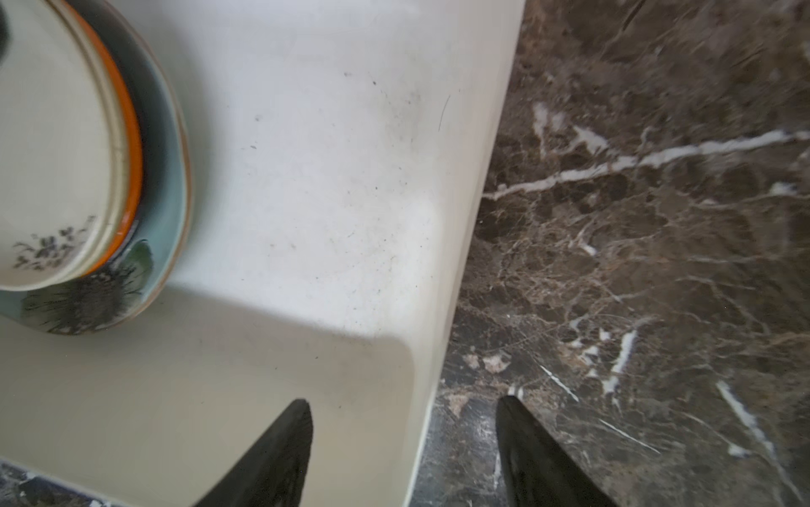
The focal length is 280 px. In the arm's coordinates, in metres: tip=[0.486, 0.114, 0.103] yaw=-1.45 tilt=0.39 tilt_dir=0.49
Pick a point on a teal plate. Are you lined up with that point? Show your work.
Teal plate: at (77, 307)
Spot straight below the gripper: (421, 322)
Error right in the picture ≈ -0.227 m
Error up in the picture ≈ 0.006 m
Picture right, in the arm's axes = (cos(yaw), sin(yaw)) = (cos(-1.45), sin(-1.45)) = (0.121, -0.993)
Picture up, in the arm's axes = (-sin(yaw), cos(yaw)) = (0.993, 0.121)
Move = error right × picture right + error up × picture up = -0.227 × (0.121, -0.993) + 0.006 × (0.993, 0.121) = (-0.022, 0.226) m
Target = tip + move = (0.486, 0.114) + (-0.022, 0.226) = (0.464, 0.340) m
Length of the move = √((-0.022)² + 0.226²) = 0.227 m
Lined up (within 0.02 m)? 0.227 ≥ 0.02, so no
